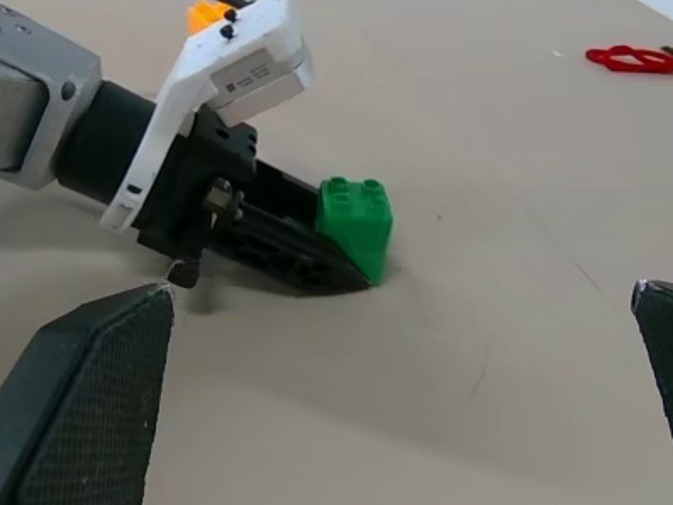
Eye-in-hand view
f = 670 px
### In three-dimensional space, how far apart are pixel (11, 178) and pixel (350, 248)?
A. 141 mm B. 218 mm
A.

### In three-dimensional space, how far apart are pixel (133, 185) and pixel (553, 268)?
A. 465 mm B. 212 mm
B.

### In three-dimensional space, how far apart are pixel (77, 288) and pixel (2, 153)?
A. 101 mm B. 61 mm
B.

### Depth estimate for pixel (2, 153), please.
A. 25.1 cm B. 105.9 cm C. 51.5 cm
A.

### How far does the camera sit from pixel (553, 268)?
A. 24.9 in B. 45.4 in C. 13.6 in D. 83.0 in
C.

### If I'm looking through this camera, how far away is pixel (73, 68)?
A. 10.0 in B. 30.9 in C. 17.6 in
A.

